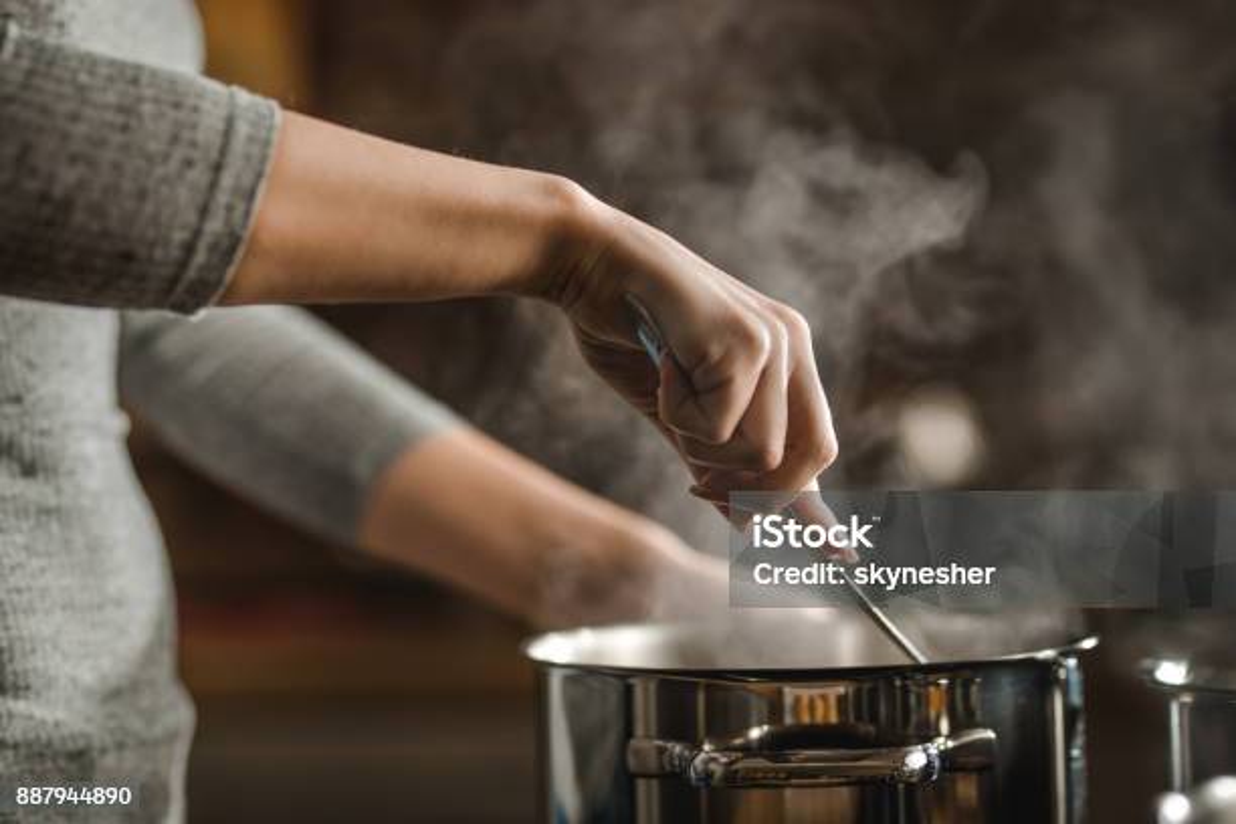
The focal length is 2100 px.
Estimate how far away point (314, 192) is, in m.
0.735
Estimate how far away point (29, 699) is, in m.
0.973
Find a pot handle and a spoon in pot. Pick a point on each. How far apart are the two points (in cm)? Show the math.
Pot handle: at (808, 760), depth ~ 78.2 cm
Spoon in pot: at (800, 501), depth ~ 84.1 cm
Offset in the image plane ~ 9.4 cm
Depth offset = 84.1 - 78.2 = 5.9 cm
Straight-line distance = sqrt(offset in the image plane**2 + depth offset**2) = sqrt(9.4**2 + 5.9**2) = 11.1 cm
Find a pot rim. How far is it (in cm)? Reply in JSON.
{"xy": [576, 635], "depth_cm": 95.7}
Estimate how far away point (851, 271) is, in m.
1.185
